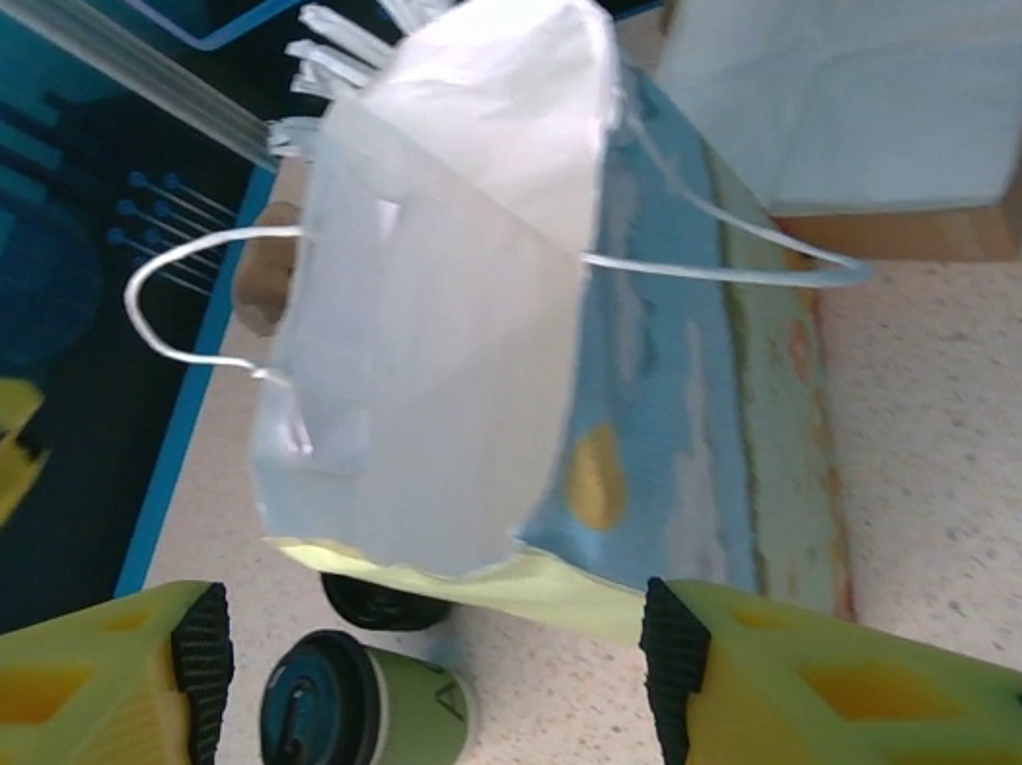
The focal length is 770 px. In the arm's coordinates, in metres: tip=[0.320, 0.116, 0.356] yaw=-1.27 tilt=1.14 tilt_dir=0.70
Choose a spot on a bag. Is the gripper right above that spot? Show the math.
Bag: pixel (518, 427)
Going straight down, the gripper lands at: (952, 723)
Error right in the image ≈ -0.139 m
Error up in the image ≈ 0.140 m
Image right, in the arm's axes = (cos(yaw), sin(yaw)) = (cos(-1.27), sin(-1.27)) = (0.296, -0.955)
Image up, in the arm's axes = (-sin(yaw), cos(yaw)) = (0.955, 0.296)
Move = error right · image right + error up · image up = -0.139 · (0.296, -0.955) + 0.140 · (0.955, 0.296) = (0.093, 0.174) m
Goal = tip + move = (0.320, 0.116) + (0.093, 0.174) = (0.413, 0.290) m
Distance to move = √(0.093² + 0.174²) = 0.197 m
Lined up (within 0.02 m)? 0.197 ≥ 0.02, so no
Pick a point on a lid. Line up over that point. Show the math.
Lid: pixel (318, 705)
Going straight down, the gripper lands at: (952, 723)
Error right in the image ≈ -0.279 m
Error up in the image ≈ 0.019 m
Image right, in the arm's axes = (cos(yaw), sin(yaw)) = (cos(-1.27), sin(-1.27)) = (0.296, -0.955)
Image up, in the arm's axes = (-sin(yaw), cos(yaw)) = (0.955, 0.296)
Move = error right · image right + error up · image up = -0.279 · (0.296, -0.955) + 0.019 · (0.955, 0.296) = (-0.064, 0.272) m
Goal = tip + move = (0.320, 0.116) + (-0.064, 0.272) = (0.256, 0.388) m
Distance to move = √((-0.064)² + 0.272²) = 0.279 m
Lined up before the move (within 0.02 m)? 0.279 ≥ 0.02, so no
